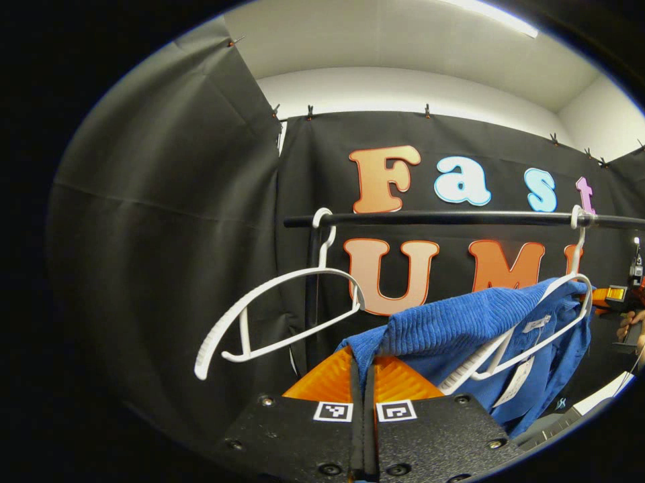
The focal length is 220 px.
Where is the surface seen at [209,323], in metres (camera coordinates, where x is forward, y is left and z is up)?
(0.490, 0.321, -0.244)

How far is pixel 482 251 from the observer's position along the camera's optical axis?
63.3 centimetres

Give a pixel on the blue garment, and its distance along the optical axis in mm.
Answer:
[472, 329], 92 mm

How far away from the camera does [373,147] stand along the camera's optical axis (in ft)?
2.623

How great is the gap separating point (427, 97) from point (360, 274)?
1094 millimetres

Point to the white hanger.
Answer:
(539, 329)

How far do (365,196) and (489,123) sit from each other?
79.3 cm

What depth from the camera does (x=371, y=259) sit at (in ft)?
2.486

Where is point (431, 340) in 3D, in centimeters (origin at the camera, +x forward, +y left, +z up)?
(9.9, -6.0, -6.5)

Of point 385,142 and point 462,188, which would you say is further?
point 385,142

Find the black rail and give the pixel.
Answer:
(472, 218)

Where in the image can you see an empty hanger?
[271,315]

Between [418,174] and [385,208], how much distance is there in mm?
207

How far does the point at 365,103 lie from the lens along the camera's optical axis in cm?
87.8

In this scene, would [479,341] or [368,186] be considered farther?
[368,186]

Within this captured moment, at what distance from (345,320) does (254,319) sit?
0.363m

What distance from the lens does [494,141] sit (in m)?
0.637

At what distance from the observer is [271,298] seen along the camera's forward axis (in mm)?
826

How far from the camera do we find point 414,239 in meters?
0.717

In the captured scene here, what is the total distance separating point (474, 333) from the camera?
0.296 ft

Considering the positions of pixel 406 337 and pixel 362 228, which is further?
pixel 362 228
